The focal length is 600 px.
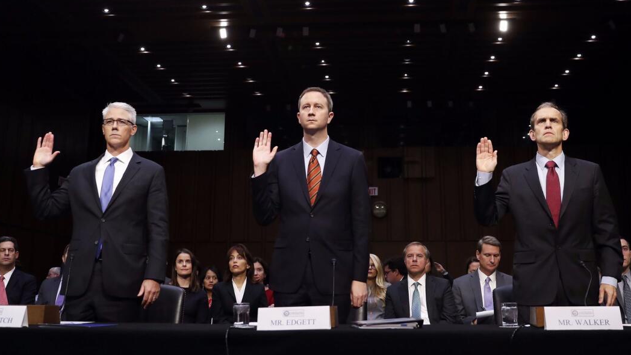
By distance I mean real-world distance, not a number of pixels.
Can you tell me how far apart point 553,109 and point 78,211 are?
2048mm

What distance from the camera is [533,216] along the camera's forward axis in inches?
94.2

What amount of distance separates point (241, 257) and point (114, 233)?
112 inches

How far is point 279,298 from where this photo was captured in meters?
2.34

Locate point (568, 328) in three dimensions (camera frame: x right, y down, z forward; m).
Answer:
(0.66, 0.39, 1.55)

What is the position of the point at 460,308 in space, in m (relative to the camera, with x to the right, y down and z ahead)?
(1.12, 1.01, 4.60)

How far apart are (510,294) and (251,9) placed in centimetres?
687

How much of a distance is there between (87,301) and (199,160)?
10.4m

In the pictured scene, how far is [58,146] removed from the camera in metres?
10.6

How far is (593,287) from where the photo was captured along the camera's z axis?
229cm

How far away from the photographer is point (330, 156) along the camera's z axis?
8.37 ft

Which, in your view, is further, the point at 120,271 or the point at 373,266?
the point at 373,266

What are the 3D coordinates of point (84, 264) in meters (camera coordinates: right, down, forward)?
(-0.91, 0.34, 2.36)

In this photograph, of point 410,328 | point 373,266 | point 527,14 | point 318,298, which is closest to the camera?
point 410,328

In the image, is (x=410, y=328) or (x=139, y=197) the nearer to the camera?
(x=410, y=328)

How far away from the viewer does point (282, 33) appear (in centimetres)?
902

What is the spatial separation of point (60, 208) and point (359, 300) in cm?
135

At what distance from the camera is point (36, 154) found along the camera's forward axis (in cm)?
251

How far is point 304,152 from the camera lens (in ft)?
8.52

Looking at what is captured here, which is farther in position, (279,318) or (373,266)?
(373,266)

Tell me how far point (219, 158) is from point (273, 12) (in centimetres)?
470

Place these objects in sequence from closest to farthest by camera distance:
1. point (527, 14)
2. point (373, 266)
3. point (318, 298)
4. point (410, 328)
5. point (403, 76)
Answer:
point (410, 328)
point (318, 298)
point (373, 266)
point (527, 14)
point (403, 76)

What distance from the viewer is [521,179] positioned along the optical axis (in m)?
2.50
